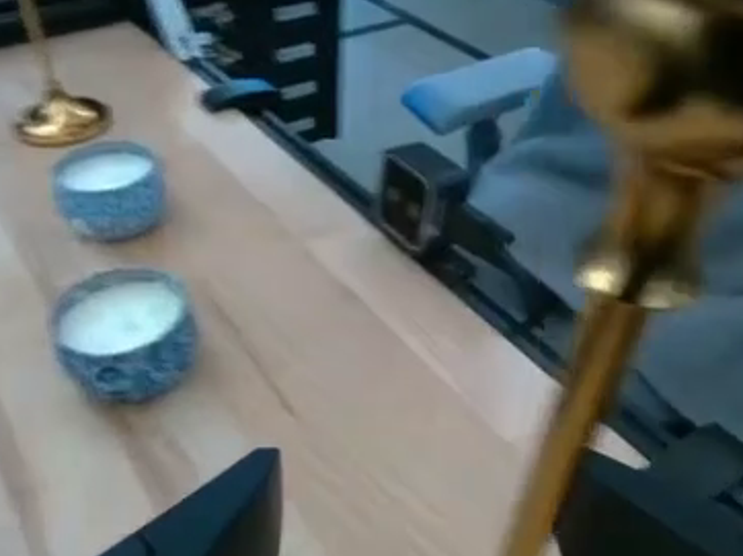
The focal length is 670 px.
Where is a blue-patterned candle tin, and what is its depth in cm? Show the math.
Position in the image: (107, 193)
Edge pixels: (54, 191), (163, 191)
Span in the image = 163 - 54 = 109 px
True span ≈ 5.8 cm
Distance = focal length * true span / span in the image = 670 * 5.8 / 109 = 35.7 cm
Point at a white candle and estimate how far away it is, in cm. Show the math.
Position in the image: (126, 314)
Edge pixels: (59, 339), (182, 298)
Span in the image = sqrt((182 - 59)^2 + (339 - 298)^2) = 130 px
True span ≈ 5.5 cm
Distance = focal length * true span / span in the image = 670 * 5.5 / 130 = 28.3 cm
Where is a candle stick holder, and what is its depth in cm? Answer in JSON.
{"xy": [741, 68], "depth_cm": 4.7}
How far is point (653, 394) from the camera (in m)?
0.310
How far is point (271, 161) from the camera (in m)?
0.447
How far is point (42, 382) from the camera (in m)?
0.308
